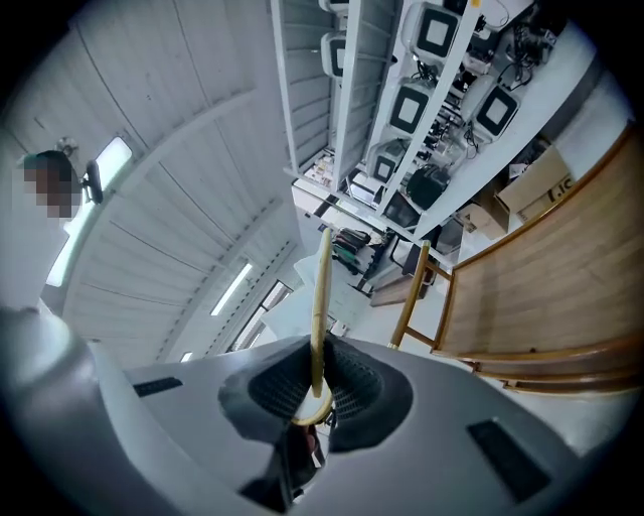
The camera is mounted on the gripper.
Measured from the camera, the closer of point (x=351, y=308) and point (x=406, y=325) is point (x=406, y=325).
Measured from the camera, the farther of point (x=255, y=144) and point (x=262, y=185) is point (x=262, y=185).
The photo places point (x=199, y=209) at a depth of 5 feet.
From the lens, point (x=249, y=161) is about 6 feet away.
